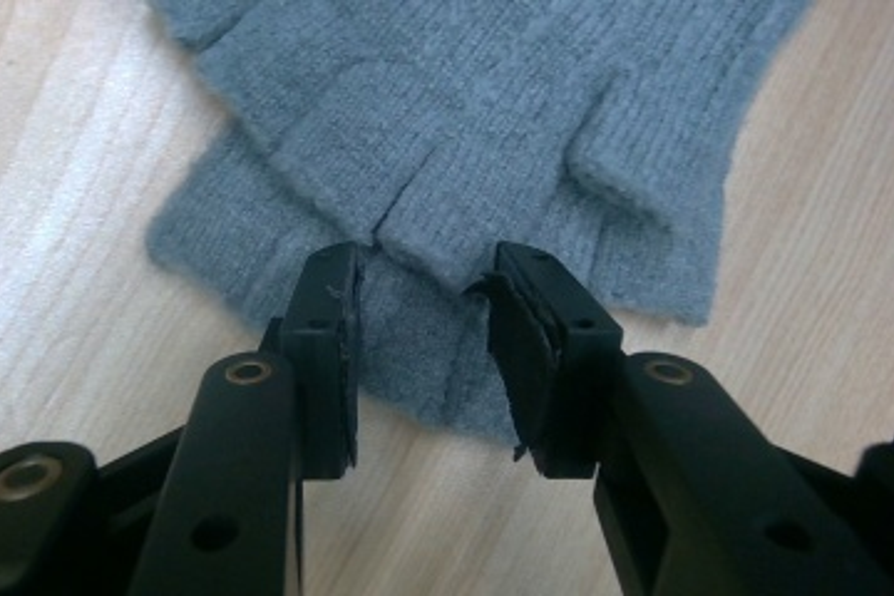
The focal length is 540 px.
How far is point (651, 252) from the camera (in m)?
0.111
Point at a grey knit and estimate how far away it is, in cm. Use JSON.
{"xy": [458, 137], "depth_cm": 10.4}
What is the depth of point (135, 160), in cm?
11.0
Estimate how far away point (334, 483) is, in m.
0.112
